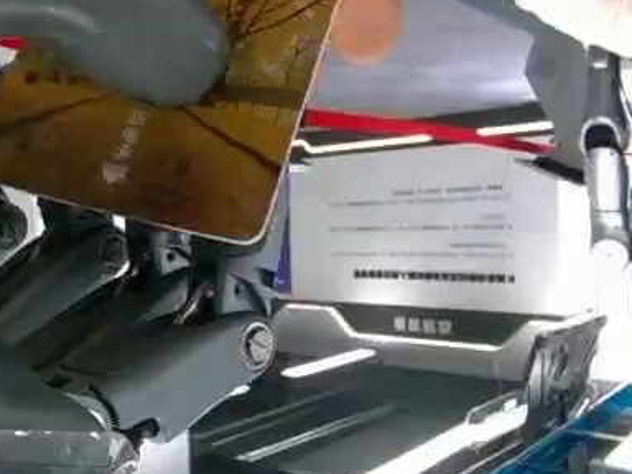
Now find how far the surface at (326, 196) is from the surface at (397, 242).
~101 centimetres
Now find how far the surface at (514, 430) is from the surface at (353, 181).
~379 centimetres
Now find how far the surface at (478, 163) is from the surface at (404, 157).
~80 centimetres
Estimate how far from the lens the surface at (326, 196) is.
~825 centimetres
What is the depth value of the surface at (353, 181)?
~808 centimetres
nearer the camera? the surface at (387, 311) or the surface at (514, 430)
the surface at (514, 430)
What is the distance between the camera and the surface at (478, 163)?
~741 centimetres
